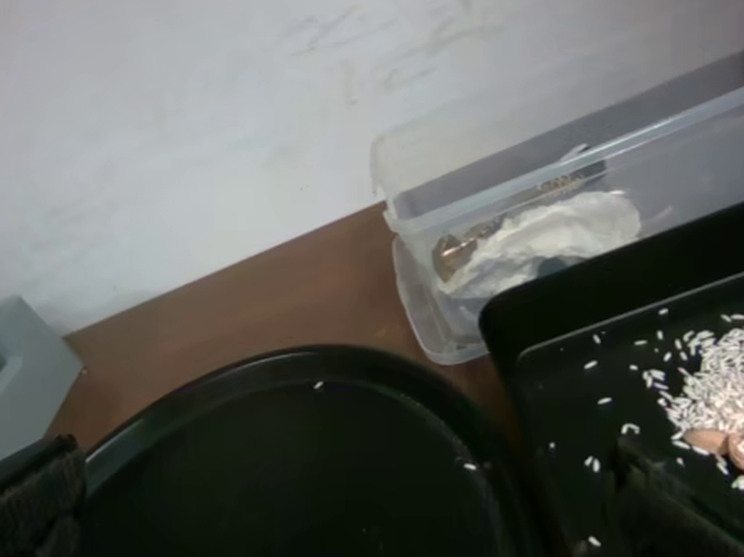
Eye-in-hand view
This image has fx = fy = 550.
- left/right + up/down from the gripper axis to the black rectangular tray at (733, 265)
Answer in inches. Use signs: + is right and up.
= (8.9, -2.4)
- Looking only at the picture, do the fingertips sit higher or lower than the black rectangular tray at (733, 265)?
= lower
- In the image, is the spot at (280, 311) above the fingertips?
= yes
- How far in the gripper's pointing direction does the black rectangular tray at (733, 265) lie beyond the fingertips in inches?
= 8.4
